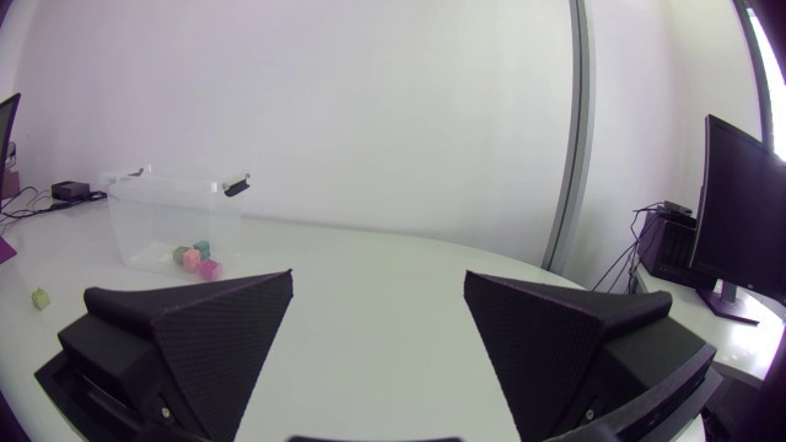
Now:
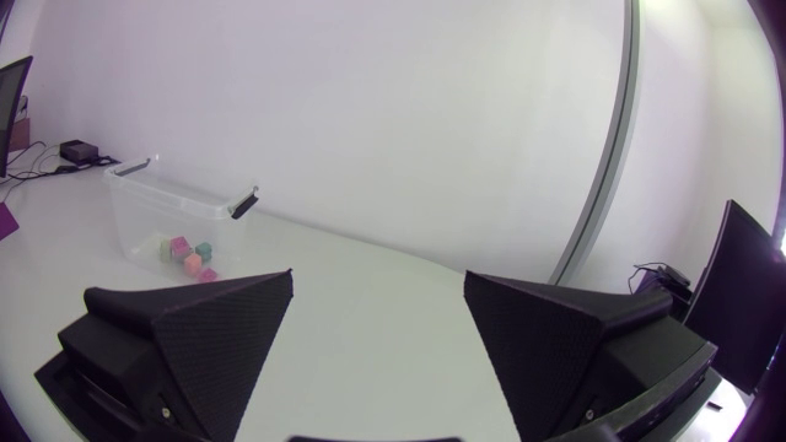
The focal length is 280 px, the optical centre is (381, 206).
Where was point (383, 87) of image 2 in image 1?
[356, 80]
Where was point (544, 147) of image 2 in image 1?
[518, 112]
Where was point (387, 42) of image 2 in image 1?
[353, 39]
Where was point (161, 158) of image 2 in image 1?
[153, 169]
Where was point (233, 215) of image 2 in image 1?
[227, 192]
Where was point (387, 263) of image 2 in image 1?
[387, 245]
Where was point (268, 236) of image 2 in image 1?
[265, 236]
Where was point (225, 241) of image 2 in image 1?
[222, 225]
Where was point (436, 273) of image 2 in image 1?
[439, 252]
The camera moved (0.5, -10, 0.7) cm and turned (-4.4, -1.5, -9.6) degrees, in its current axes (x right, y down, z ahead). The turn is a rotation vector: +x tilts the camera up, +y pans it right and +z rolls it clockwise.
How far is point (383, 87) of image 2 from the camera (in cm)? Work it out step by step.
In image 1: (356, 80)
Lens distortion: too large to triangulate
Estimated depth ~ 69.1 cm
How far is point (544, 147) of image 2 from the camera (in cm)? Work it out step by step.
In image 1: (518, 112)
Lens distortion: too large to triangulate
Estimated depth ~ 73.7 cm
